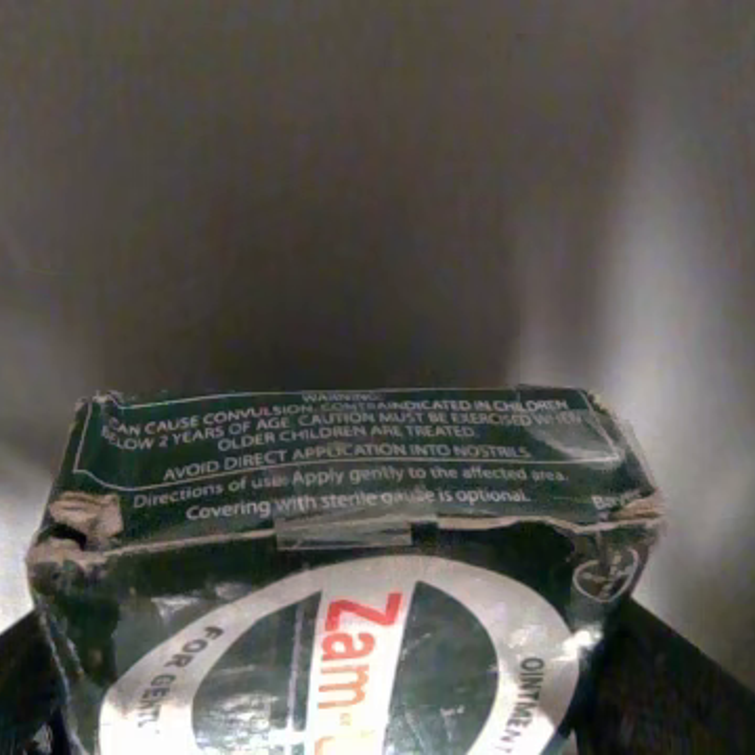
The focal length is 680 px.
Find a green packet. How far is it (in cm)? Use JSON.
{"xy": [334, 565], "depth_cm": 6.3}
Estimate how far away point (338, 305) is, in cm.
10.3
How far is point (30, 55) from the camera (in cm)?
8.3
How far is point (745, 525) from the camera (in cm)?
13.2
